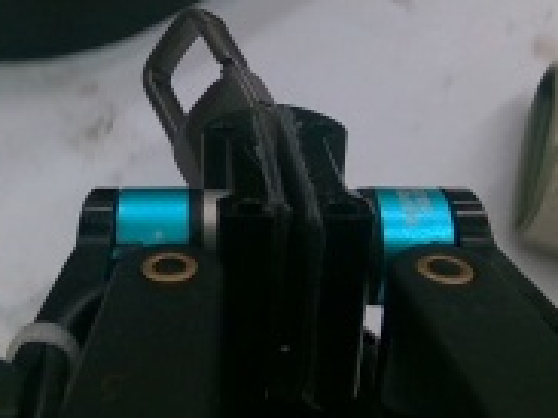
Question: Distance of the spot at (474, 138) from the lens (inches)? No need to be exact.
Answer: about 8 in

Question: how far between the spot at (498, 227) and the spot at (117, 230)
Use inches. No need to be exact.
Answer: about 5 in

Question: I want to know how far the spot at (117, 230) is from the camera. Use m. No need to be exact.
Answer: about 0.09 m

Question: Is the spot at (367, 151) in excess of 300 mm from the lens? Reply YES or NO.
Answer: NO

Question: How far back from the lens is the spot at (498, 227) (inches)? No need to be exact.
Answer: about 7 in

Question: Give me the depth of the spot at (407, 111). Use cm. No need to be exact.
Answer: about 21 cm

